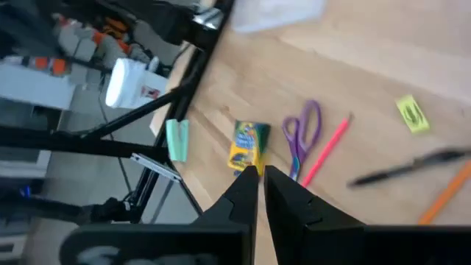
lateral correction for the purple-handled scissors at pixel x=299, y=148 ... right
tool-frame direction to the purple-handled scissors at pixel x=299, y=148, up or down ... down
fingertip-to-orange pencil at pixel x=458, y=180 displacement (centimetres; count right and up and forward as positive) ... (23.3, -8.3, 12.9)
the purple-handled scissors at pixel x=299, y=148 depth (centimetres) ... 39.9
